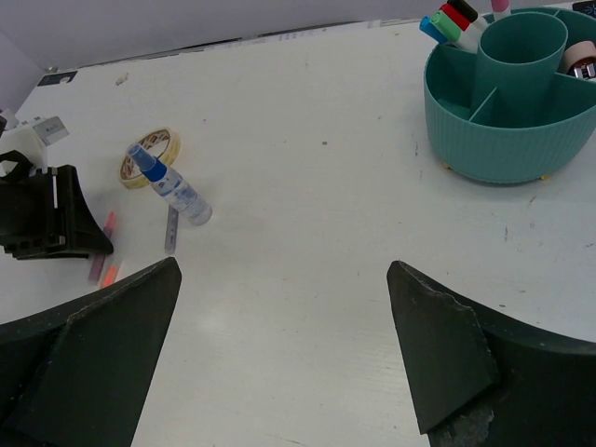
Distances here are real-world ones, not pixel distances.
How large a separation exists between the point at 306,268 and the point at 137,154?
8.06 inches

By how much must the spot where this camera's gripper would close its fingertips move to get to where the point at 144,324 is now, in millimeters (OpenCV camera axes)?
(-43, 14, -32)

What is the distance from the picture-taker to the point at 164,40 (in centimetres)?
70.6

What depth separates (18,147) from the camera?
0.385 m

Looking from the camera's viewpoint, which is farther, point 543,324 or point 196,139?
point 196,139

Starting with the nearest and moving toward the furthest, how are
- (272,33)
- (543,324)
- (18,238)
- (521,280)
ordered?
(543,324), (521,280), (18,238), (272,33)

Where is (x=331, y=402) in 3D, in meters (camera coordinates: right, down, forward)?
(0.028, 0.151, 0.314)

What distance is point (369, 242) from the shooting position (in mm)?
375

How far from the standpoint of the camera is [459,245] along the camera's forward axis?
345mm

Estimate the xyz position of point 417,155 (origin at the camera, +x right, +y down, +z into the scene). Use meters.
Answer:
(0.133, -0.083, 0.407)

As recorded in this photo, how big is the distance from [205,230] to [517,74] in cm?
35.4

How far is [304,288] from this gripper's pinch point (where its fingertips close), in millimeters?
228

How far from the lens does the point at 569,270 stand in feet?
1.003

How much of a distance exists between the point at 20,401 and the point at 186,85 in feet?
2.068

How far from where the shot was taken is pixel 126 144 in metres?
0.586

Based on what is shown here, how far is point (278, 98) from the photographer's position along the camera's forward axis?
52.6 cm

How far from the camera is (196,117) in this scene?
1.849ft

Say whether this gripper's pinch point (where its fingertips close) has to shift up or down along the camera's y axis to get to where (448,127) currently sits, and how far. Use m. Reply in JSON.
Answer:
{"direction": "up", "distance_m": 0.105}

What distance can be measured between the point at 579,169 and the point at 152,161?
41.8 centimetres

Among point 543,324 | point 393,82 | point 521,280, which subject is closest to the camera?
point 543,324

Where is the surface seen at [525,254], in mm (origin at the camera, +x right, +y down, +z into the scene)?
(203, 23, 322)

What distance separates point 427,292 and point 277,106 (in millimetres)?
458

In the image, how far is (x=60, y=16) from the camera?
0.705 metres

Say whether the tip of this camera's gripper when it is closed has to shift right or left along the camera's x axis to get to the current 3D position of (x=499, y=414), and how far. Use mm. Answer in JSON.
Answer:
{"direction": "right", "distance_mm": 45}

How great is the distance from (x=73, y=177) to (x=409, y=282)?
0.412 m

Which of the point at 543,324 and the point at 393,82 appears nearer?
the point at 543,324

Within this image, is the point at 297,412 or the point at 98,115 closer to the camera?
the point at 297,412
